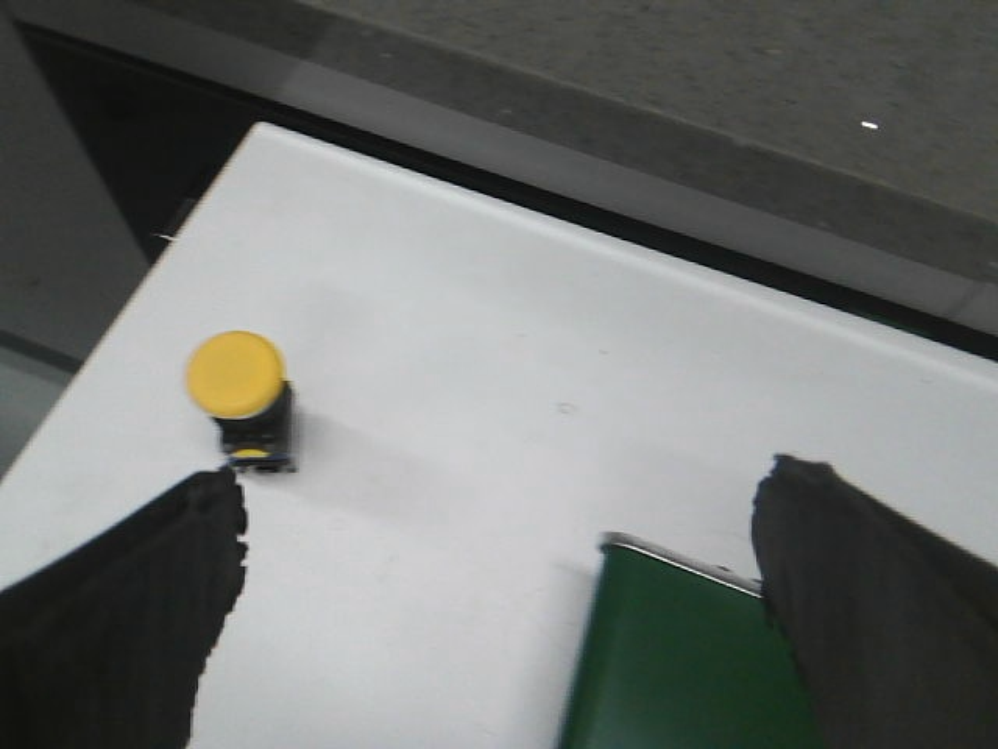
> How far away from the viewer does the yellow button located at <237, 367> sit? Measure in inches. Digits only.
12.0
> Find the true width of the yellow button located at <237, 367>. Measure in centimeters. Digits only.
3.6
